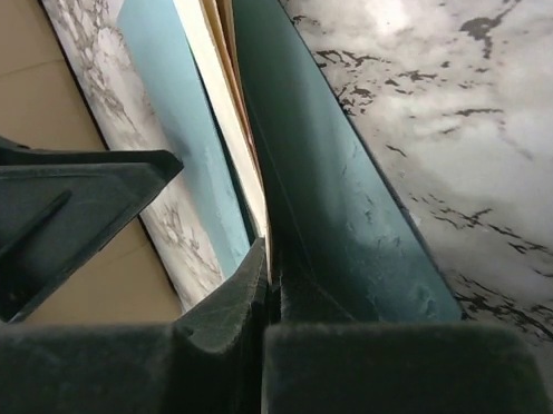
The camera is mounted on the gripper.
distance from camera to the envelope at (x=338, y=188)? 0.11 meters
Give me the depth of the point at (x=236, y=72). 0.12 meters
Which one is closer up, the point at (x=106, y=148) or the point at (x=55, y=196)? the point at (x=55, y=196)
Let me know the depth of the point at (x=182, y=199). 0.26 meters
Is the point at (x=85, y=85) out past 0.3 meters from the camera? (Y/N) Y
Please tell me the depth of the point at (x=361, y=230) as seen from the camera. 0.11 meters
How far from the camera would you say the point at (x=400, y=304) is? 0.10 meters
